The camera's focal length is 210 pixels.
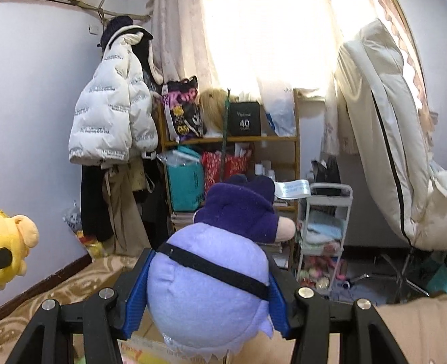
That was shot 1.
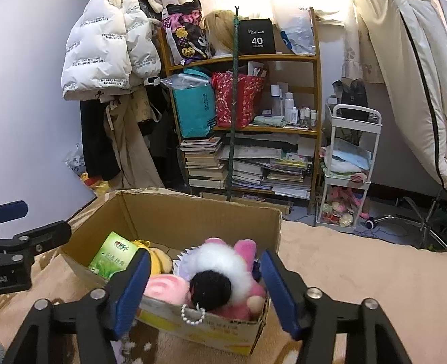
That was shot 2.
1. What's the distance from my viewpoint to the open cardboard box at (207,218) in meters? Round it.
0.27 m
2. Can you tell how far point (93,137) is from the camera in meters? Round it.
0.88 m
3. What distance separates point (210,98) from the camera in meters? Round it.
0.88 m
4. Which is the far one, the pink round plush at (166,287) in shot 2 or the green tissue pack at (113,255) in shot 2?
the green tissue pack
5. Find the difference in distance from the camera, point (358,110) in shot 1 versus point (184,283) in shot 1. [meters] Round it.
0.56 m
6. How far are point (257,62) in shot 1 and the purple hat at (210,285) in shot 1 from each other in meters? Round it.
1.14 m
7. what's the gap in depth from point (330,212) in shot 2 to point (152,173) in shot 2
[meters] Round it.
0.22 m
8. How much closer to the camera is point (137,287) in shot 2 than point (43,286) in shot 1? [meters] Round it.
0.71 m
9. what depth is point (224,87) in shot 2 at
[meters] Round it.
0.84 m
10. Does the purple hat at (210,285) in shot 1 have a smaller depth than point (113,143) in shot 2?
yes
